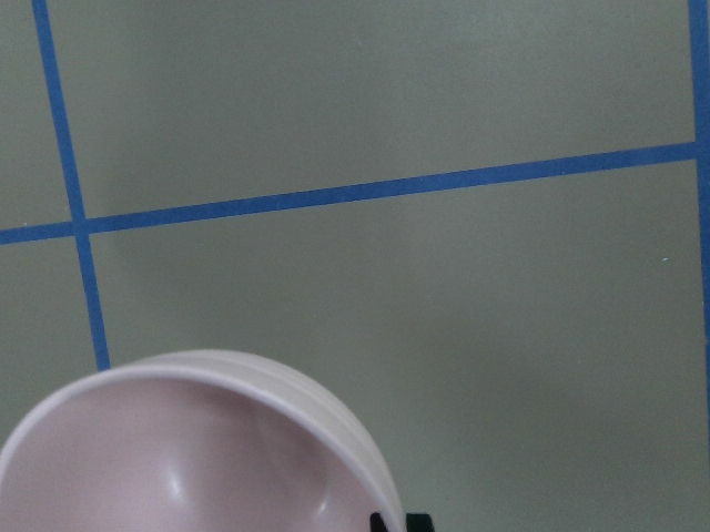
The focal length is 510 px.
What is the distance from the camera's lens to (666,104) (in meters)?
0.294

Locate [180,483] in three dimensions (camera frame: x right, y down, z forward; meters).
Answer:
(-0.067, 0.084, 0.196)

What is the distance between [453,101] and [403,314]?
13.4 centimetres

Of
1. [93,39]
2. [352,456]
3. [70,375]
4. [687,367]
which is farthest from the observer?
[70,375]

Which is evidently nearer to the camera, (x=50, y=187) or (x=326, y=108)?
(x=326, y=108)

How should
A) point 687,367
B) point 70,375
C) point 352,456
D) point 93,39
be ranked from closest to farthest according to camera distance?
point 352,456
point 687,367
point 93,39
point 70,375

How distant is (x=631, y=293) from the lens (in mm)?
308

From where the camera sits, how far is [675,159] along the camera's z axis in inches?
11.68

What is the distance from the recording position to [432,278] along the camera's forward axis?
0.321m

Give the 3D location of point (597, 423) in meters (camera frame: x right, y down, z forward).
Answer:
(0.151, 0.100, 0.318)

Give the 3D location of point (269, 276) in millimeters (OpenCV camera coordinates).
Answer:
(-56, 8, 333)

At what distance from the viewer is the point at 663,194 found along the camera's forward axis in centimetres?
30.0

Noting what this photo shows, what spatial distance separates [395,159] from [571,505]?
0.247 m

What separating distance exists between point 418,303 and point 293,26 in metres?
0.188

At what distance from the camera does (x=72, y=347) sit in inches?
13.97

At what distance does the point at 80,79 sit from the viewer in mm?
333

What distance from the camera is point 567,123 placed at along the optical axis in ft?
0.989

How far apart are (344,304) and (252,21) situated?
0.608 feet

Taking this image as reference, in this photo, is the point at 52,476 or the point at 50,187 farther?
the point at 50,187

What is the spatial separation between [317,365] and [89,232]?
0.584 ft

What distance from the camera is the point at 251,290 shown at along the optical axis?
336 mm

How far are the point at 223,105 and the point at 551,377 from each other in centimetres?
26.8
